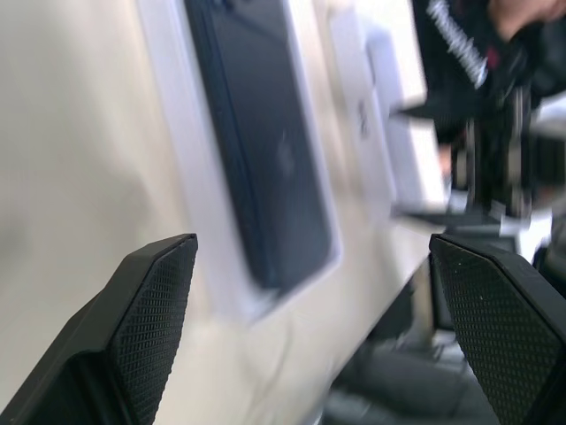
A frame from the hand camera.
How far is the spot at pixel (393, 165) from where the picture was taken? Approximately 32.3 centimeters.
Find which of the spot at pixel (316, 323) and the spot at pixel (67, 188) lies farther from the camera. The spot at pixel (316, 323).
Camera-to-spot at pixel (241, 385) range? Approximately 15.9 centimeters.
From the camera, how far is the spot at pixel (199, 63)? Approximately 15.4 centimeters.
which one closer to camera, the spot at pixel (152, 59) or the spot at pixel (461, 276)? The spot at pixel (461, 276).
